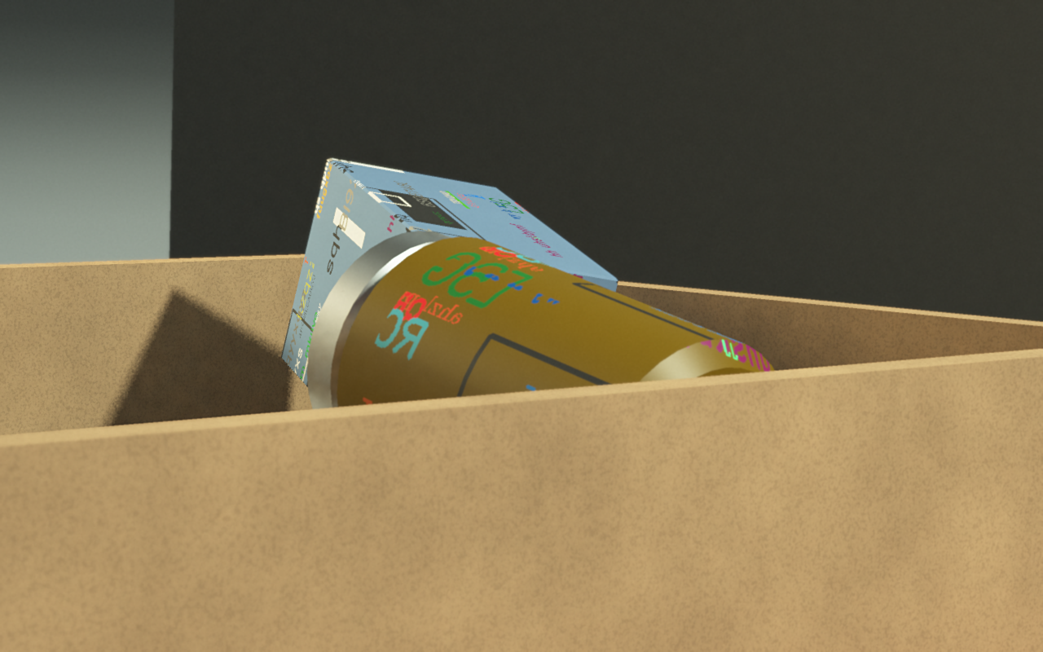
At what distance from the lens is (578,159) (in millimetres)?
5523

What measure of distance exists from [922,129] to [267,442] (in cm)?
437.9

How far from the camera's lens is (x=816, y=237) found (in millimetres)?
5123

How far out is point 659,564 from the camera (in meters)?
0.736

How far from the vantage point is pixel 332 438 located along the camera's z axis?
655 millimetres

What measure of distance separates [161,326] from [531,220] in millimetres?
158

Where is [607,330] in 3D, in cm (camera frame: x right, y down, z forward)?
(2.3, 0.1, 81.8)

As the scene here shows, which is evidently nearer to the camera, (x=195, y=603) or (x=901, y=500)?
(x=195, y=603)

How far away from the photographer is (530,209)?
5620 mm

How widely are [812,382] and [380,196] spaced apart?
0.924ft

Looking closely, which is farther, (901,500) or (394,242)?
(394,242)

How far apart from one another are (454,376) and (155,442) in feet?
0.730

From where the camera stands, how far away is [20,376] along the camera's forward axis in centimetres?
107.3

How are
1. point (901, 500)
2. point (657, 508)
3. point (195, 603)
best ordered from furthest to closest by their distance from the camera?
1. point (901, 500)
2. point (657, 508)
3. point (195, 603)

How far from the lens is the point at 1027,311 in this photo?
15.790ft

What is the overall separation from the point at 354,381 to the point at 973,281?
4.099 metres

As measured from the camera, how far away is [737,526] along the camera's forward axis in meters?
0.757

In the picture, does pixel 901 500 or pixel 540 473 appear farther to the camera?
pixel 901 500

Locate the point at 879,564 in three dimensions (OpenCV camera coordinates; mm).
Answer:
(94, 63, 801)

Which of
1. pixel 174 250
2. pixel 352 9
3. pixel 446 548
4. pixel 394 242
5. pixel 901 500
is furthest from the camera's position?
pixel 174 250

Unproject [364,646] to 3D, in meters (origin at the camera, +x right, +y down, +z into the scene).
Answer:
(-0.034, 0.070, 0.667)

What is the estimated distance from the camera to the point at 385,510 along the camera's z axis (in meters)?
0.668

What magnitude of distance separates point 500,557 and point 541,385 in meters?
0.123
